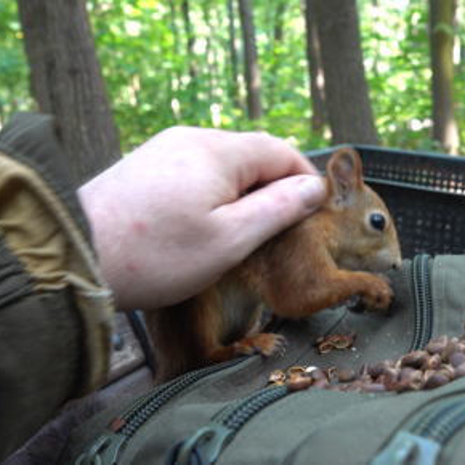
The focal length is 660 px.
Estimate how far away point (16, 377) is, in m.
0.20
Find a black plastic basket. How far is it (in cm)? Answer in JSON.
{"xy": [441, 196], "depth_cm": 43.6}
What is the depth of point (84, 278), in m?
0.21
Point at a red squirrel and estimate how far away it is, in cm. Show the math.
Pixel: (286, 279)
Edge pixels: (157, 369), (388, 212)
Apparent span = √((388 - 157)² + (369 - 212)²) = 279 px
Real span ≈ 14.5 cm
Distance = focal length × real span / apparent span = 660 × 14.5 / 279 = 34.3 cm
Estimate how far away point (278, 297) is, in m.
0.34
